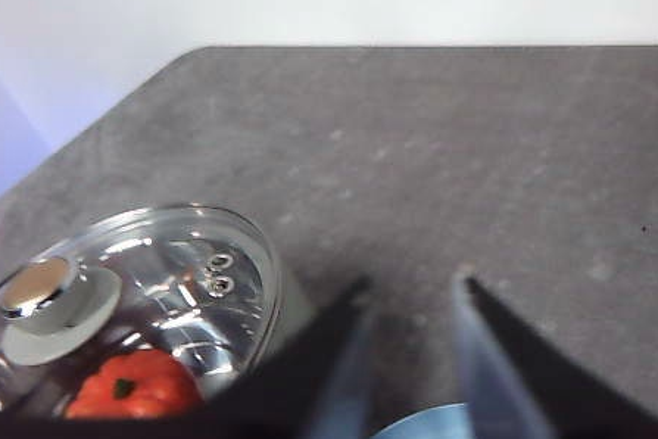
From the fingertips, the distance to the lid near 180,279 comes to 15.3 inches.
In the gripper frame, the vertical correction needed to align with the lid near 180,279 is 7.0 inches down.
